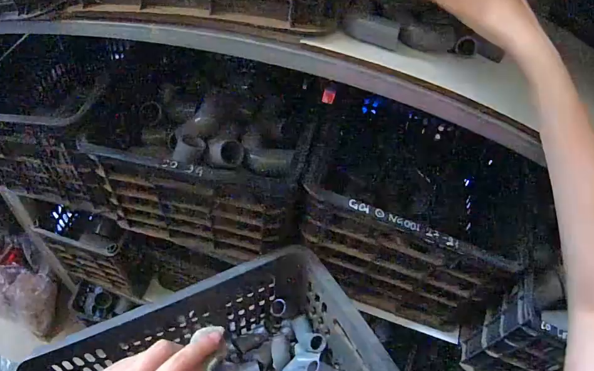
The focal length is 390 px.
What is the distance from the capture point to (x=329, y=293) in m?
0.493

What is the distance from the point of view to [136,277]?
0.881 metres

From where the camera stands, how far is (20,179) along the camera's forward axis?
1.938ft

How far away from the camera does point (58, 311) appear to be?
0.993 m

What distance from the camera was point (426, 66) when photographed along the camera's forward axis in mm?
350

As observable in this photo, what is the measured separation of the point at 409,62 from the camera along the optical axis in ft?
1.147

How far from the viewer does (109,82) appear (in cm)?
57.4
